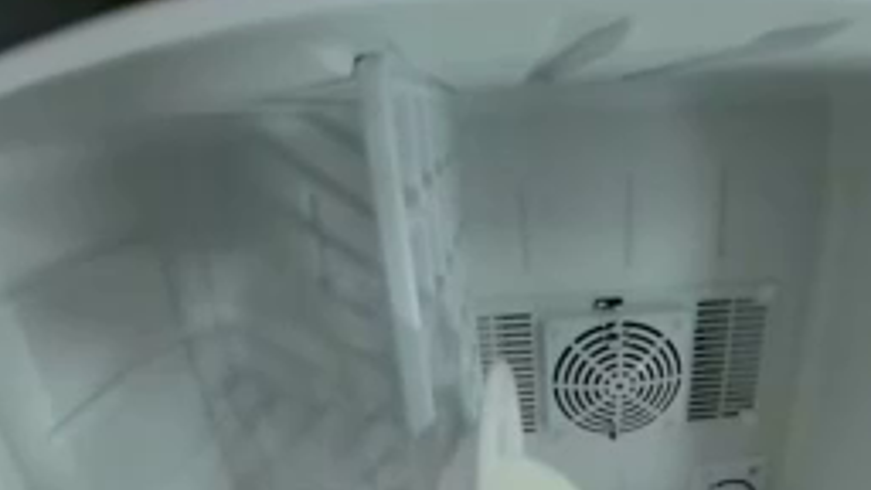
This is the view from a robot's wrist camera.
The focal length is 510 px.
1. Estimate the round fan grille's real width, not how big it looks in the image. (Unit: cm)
8.1
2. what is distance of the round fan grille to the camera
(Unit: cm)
29.6
